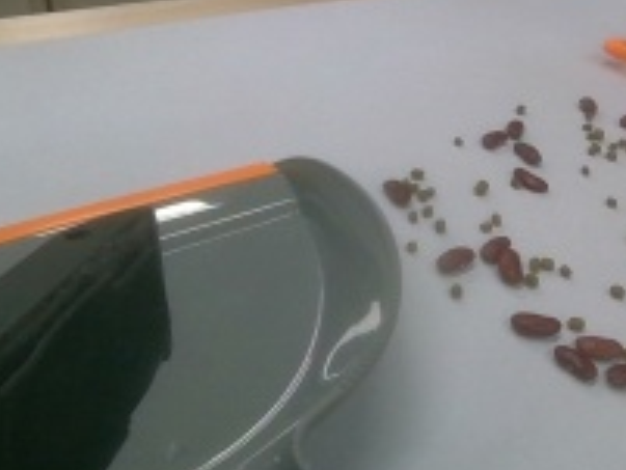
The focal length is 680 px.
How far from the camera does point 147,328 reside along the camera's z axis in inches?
3.51

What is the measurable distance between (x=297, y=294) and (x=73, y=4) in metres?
1.40

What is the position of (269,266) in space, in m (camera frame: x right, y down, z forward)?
(-0.014, 0.011, 0.242)

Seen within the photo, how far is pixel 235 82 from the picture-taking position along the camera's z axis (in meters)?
0.36

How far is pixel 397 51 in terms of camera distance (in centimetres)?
41.0

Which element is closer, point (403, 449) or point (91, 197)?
point (403, 449)

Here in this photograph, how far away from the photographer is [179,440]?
18.5 cm

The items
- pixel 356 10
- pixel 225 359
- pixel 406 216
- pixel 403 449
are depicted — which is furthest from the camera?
pixel 356 10

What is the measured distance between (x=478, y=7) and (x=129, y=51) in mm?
256

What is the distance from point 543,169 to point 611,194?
0.108 ft

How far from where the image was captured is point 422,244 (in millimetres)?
257

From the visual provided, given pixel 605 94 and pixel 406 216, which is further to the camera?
pixel 605 94

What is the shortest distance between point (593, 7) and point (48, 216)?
0.44 m

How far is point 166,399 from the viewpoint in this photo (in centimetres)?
19.5

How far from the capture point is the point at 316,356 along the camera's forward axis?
21.0 cm

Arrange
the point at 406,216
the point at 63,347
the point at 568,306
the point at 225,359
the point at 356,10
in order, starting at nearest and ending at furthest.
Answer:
the point at 63,347, the point at 225,359, the point at 568,306, the point at 406,216, the point at 356,10

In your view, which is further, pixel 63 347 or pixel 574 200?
pixel 574 200

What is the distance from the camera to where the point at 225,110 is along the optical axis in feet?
1.11

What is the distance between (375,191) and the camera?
0.28m

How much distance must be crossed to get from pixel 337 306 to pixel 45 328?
0.527 feet

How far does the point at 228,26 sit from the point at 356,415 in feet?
1.00

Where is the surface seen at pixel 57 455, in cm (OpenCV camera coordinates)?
(-2.5, 2.2, 7.2)

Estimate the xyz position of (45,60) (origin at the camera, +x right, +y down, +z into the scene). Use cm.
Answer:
(-14.0, -9.3, 37.6)
